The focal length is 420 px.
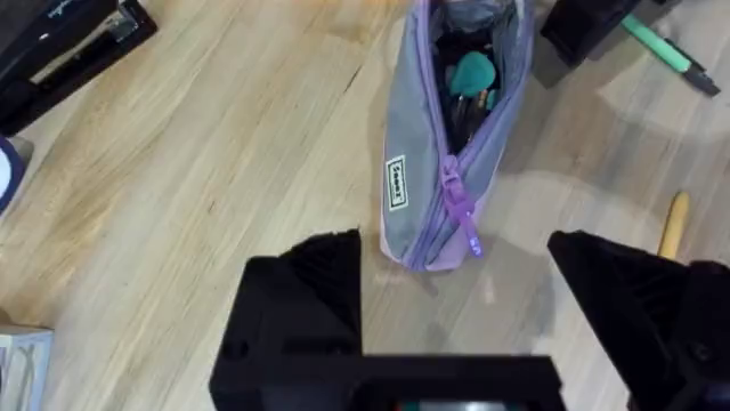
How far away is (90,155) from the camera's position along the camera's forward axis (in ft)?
1.309

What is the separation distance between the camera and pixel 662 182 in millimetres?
351

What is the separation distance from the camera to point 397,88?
1.027 feet

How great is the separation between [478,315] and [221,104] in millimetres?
302

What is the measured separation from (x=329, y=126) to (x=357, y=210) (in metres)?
0.084

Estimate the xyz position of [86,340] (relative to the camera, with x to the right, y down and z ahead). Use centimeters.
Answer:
(-24.4, 11.6, 36.8)

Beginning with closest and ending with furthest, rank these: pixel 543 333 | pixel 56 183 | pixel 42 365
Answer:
pixel 543 333, pixel 42 365, pixel 56 183

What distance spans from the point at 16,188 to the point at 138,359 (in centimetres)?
20.7

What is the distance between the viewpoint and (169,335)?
1.190 feet

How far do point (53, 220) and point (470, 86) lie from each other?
40.1cm

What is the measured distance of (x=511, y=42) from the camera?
1.070 ft

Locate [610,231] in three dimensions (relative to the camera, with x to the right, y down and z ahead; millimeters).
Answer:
(209, 18, 348)

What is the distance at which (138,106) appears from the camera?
40.4cm

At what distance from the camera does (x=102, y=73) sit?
1.357ft

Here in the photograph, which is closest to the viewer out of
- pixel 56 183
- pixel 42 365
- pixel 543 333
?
pixel 543 333

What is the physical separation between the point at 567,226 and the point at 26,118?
51.3 cm

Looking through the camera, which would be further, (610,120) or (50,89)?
(50,89)

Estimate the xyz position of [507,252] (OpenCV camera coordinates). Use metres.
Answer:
(0.123, 0.036, 0.352)

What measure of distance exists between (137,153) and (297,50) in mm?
181

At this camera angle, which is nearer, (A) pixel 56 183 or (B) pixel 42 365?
(B) pixel 42 365

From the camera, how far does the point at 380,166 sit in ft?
1.225

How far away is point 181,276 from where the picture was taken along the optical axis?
371 millimetres

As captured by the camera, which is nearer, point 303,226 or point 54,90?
point 303,226
